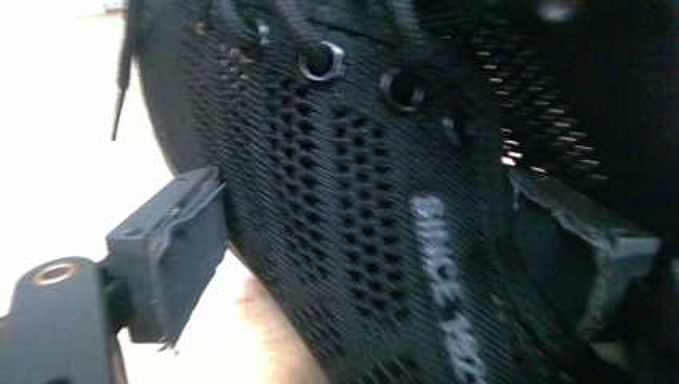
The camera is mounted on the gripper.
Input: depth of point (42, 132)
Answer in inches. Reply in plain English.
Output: Point (42, 132) sits 6 inches from the camera.
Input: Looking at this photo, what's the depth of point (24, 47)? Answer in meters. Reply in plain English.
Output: In this image, the depth of point (24, 47) is roughly 0.16 meters.
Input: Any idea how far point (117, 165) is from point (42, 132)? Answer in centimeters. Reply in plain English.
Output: As the crow flies, point (117, 165) to point (42, 132) is 4 centimeters.
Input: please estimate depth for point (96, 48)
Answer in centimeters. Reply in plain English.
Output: In this image, the depth of point (96, 48) is roughly 16 centimeters.
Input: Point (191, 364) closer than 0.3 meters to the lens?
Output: Yes
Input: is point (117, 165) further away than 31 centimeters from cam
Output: No
